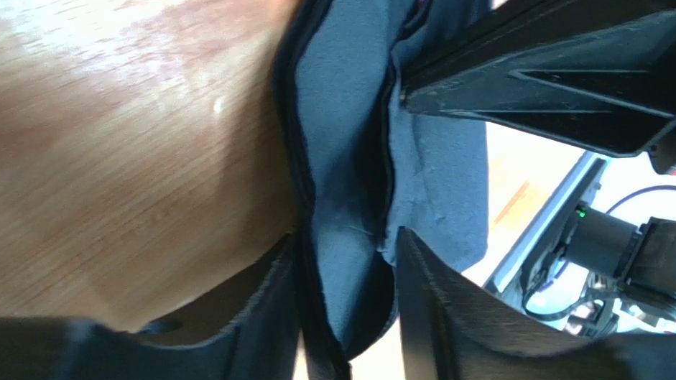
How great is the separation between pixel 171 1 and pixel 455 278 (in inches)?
3.20

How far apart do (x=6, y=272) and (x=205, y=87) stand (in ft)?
0.173

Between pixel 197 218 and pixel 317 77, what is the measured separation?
0.049 meters

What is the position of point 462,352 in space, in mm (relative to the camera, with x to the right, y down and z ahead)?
(17, 22, 63)

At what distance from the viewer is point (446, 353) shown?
0.236 ft

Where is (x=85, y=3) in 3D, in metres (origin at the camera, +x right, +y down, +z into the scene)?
(-0.043, -0.032, 0.080)

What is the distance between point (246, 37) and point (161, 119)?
0.027m

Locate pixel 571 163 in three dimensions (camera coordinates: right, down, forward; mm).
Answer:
(222, -25, 435)

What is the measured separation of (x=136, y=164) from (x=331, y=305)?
89 mm

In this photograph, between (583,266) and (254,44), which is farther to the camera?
(583,266)

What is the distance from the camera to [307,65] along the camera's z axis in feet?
0.399

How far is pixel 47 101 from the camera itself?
8.2 cm

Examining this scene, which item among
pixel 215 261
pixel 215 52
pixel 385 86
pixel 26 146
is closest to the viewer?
pixel 26 146

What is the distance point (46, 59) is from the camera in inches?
3.13

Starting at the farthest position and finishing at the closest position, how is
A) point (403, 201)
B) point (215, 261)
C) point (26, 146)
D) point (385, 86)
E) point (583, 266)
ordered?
1. point (583, 266)
2. point (403, 201)
3. point (385, 86)
4. point (215, 261)
5. point (26, 146)

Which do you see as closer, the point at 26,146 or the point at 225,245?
the point at 26,146

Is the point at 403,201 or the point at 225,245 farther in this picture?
the point at 403,201

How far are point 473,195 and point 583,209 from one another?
0.317 m

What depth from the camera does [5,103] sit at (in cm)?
7.8

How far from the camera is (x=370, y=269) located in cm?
17.9

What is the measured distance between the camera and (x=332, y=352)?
0.509 feet

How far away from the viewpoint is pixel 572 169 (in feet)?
1.481

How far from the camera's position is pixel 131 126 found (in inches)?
3.76
